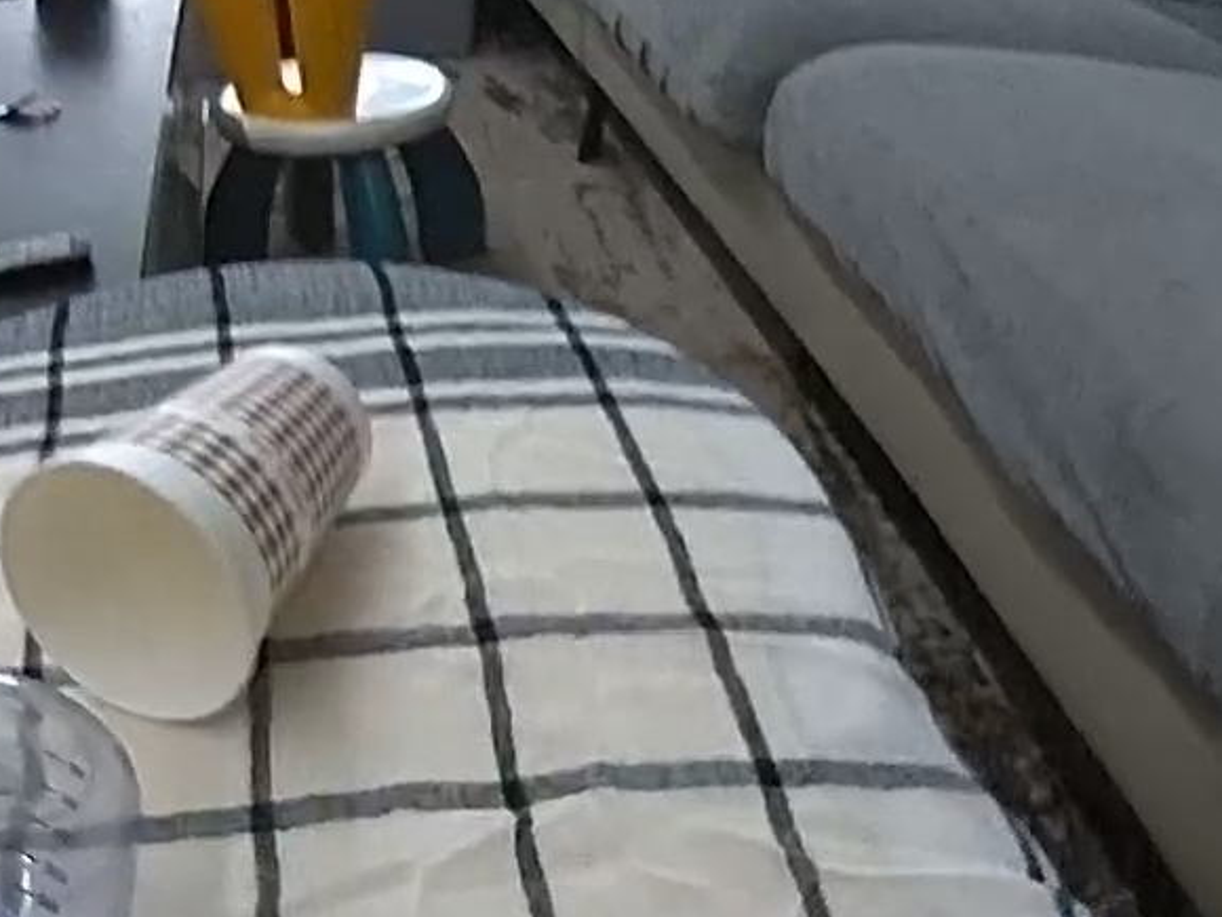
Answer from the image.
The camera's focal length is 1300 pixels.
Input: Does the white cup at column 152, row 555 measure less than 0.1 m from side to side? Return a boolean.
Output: True
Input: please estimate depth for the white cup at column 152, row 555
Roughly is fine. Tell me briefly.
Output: 0.29 m or so.
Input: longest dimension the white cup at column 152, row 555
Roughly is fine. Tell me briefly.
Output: close to 0.10 m
